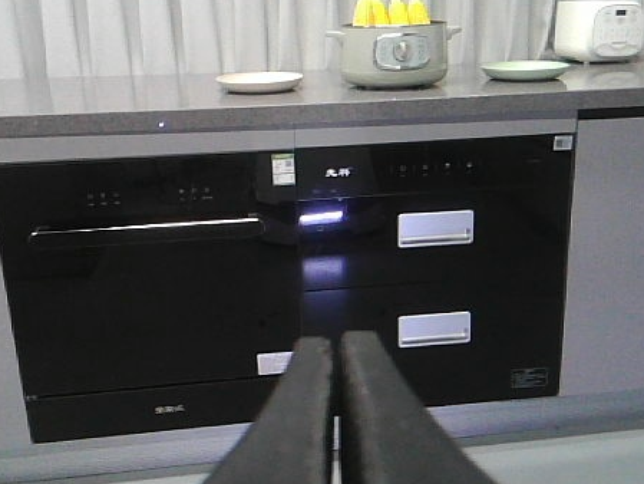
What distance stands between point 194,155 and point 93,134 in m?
0.190

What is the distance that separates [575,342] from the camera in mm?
1641

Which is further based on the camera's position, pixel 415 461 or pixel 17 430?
pixel 17 430

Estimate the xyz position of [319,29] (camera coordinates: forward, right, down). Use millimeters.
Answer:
(1937, -8, -584)

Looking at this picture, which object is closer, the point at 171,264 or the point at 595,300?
the point at 171,264

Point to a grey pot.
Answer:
(392, 55)

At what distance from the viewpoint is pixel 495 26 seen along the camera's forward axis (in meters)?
2.047

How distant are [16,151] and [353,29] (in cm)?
71.3

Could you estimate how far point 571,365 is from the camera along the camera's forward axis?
65.28 inches

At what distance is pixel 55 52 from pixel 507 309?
4.395 feet

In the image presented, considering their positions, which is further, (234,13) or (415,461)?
(234,13)

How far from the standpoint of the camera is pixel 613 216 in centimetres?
154.2

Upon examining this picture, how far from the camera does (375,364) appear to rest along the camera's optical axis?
108mm

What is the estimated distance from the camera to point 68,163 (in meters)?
1.372

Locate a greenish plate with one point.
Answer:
(525, 69)

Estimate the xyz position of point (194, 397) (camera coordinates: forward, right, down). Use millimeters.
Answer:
(1579, -277, 336)

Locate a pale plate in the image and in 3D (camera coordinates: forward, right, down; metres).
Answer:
(258, 82), at (1.489, -0.133, -0.335)

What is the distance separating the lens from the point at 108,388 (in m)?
1.543

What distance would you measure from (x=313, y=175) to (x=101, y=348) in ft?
1.865

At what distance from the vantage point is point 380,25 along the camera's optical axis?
1496 millimetres
